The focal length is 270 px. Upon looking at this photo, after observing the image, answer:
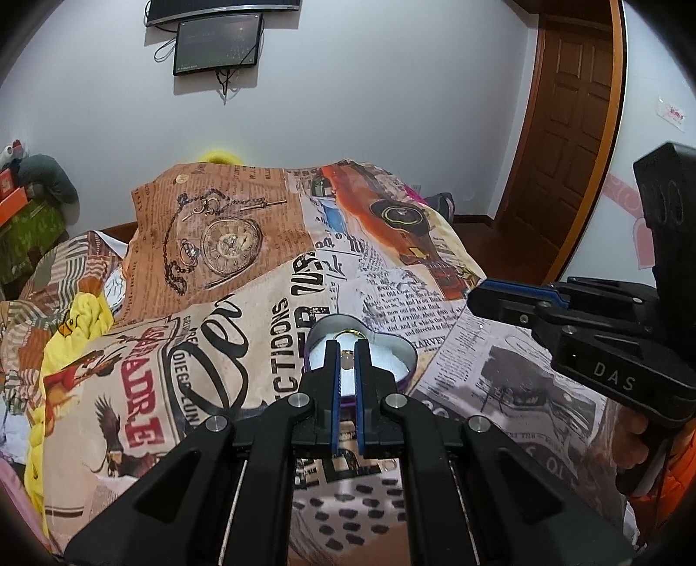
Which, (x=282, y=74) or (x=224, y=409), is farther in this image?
(x=282, y=74)

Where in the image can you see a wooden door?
(566, 131)

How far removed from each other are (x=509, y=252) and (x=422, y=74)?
1410 millimetres

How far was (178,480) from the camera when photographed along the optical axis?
44mm

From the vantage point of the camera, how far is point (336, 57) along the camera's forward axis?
100.1 centimetres

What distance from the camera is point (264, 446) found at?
5.9 cm

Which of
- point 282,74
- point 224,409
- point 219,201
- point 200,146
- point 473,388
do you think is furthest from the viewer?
point 200,146

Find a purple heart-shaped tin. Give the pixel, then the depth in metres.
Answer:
(403, 348), 0.237 metres

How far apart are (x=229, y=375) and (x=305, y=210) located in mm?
398

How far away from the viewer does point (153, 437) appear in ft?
0.514

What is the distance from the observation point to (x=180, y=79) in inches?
31.18

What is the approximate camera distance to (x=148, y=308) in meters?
0.392

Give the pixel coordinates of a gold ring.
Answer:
(349, 334)

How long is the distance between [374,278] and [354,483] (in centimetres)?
25.3

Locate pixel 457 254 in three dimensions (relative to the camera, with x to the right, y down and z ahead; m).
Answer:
(0.273, -0.066, 0.629)

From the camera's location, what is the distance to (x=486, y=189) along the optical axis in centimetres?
192.1

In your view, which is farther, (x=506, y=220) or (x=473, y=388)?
(x=506, y=220)

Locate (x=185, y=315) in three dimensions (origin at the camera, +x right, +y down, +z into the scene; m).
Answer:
(-0.257, 0.055, 0.364)

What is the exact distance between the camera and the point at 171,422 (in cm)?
17.4

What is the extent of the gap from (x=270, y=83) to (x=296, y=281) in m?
1.200
